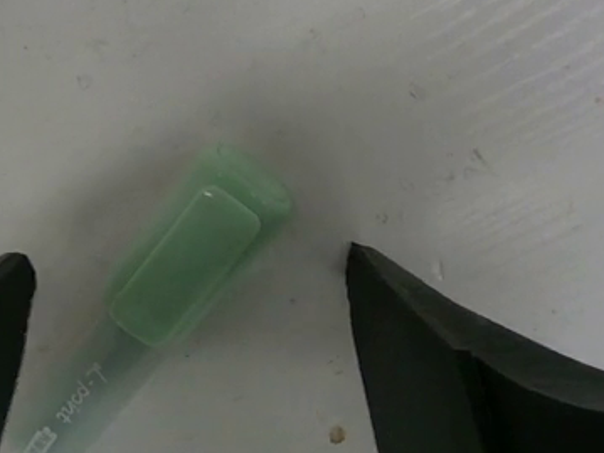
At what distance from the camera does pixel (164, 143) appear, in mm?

145 mm.

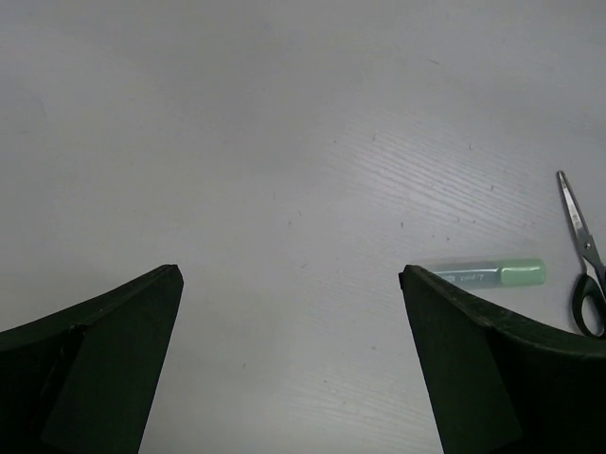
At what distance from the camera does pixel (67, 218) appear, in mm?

300 mm.

